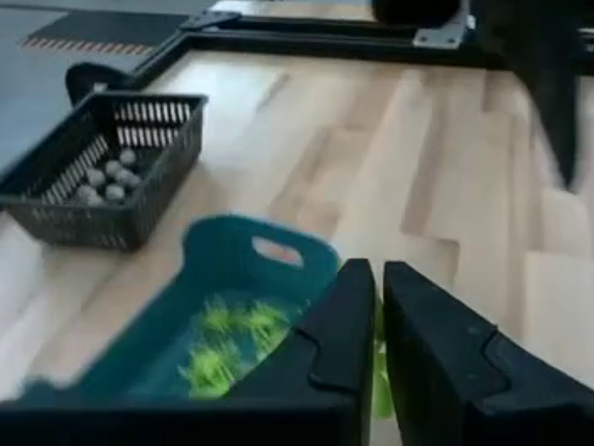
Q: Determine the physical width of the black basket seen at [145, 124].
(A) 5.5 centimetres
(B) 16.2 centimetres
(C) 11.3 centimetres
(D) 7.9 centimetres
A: (B) 16.2 centimetres
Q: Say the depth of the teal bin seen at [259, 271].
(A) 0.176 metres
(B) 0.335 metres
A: (B) 0.335 metres
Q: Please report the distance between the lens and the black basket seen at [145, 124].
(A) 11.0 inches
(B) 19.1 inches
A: (B) 19.1 inches
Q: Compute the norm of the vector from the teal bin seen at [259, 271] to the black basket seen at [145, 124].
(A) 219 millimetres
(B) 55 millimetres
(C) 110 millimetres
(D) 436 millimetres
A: (A) 219 millimetres
